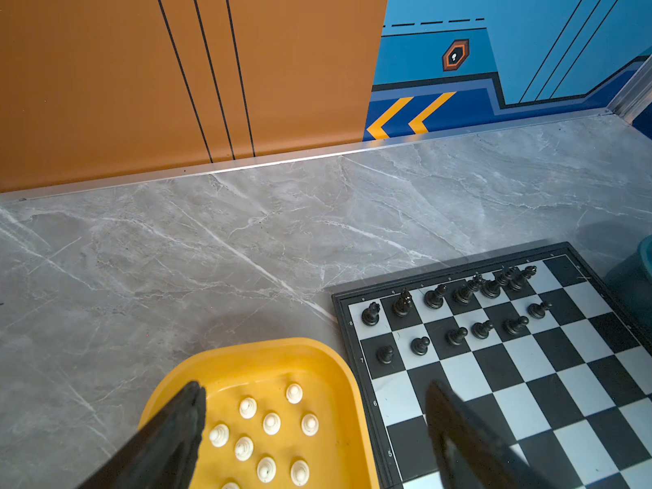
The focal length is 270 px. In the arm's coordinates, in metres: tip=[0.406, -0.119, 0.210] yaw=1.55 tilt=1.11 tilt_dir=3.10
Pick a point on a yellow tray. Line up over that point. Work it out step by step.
Yellow tray: pixel (256, 369)
Going straight down, the gripper lands at: (305, 436)
Error right in the image: about -0.047 m
Error up in the image: about 0.048 m
Image right, in the arm's axes = (cos(yaw), sin(yaw)) = (cos(1.55), sin(1.55)) = (0.021, 1.000)
Image up, in the arm's axes = (-sin(yaw), cos(yaw)) = (-1.000, 0.021)
Move = error right * image right + error up * image up = -0.047 * (0.021, 1.000) + 0.048 * (-1.000, 0.021) = (-0.049, -0.046) m
Target = tip + move = (0.406, -0.119) + (-0.049, -0.046) = (0.357, -0.165) m
Distance to move = sqrt((-0.049)^2 + (-0.046)^2) = 0.067 m
Lined up to begin with (within 0.02 m)? 0.067 >= 0.02, so no
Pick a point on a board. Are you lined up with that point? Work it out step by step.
Board: pixel (584, 403)
Going straight down, the gripper lands at: (305, 436)
Error right in the image: about 0.257 m
Error up in the image: about 0.021 m
Image right, in the arm's axes = (cos(yaw), sin(yaw)) = (cos(1.55), sin(1.55)) = (0.021, 1.000)
Image up, in the arm's axes = (-sin(yaw), cos(yaw)) = (-1.000, 0.021)
Move = error right * image right + error up * image up = 0.257 * (0.021, 1.000) + 0.021 * (-1.000, 0.021) = (-0.016, 0.257) m
Target = tip + move = (0.406, -0.119) + (-0.016, 0.257) = (0.390, 0.138) m
Distance to move = sqrt((-0.016)^2 + 0.257^2) = 0.257 m
Lined up (within 0.02 m)? 0.257 >= 0.02, so no
